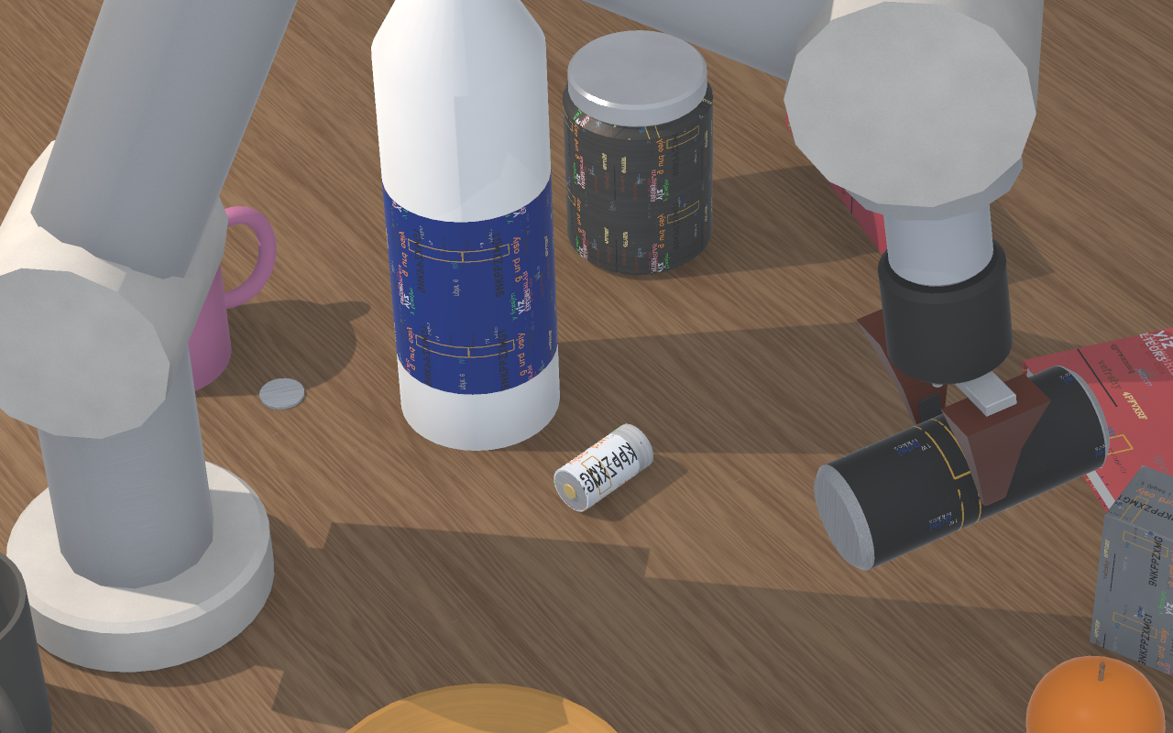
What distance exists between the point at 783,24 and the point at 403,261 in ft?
1.274

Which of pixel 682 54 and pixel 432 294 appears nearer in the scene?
pixel 432 294

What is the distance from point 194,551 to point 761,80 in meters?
0.562

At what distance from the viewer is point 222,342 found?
166.2cm

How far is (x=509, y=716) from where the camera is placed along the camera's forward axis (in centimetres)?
144.0

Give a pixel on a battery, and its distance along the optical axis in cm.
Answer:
(603,467), 156.7 cm

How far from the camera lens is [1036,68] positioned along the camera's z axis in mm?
1223

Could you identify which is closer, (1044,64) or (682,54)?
(682,54)

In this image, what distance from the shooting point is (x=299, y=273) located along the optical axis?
1.739 m

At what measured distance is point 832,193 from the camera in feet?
5.859

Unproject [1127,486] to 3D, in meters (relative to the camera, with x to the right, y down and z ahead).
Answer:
(0.263, 0.059, 1.450)

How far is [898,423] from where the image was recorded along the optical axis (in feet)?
5.327

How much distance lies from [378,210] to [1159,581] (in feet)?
1.851

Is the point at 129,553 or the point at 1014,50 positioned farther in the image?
the point at 129,553

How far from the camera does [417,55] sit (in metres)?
1.467

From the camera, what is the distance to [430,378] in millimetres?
1591

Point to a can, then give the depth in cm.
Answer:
(937,482), 137.3 cm

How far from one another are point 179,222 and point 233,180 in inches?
18.48

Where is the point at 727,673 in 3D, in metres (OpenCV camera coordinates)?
(0.070, 0.153, 1.482)
